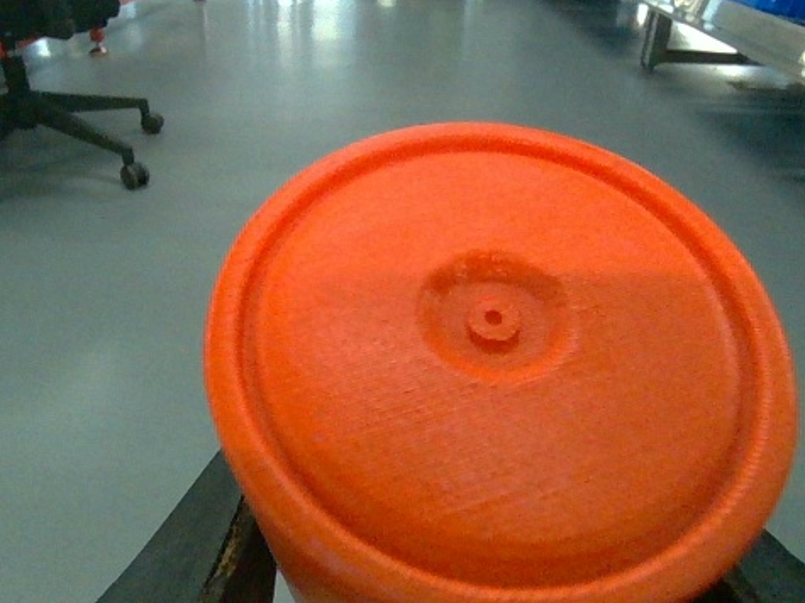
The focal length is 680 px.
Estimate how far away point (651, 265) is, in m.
0.065
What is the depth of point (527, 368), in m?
0.062
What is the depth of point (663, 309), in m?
0.063
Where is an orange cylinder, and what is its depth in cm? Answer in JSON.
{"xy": [502, 400], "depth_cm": 6.0}
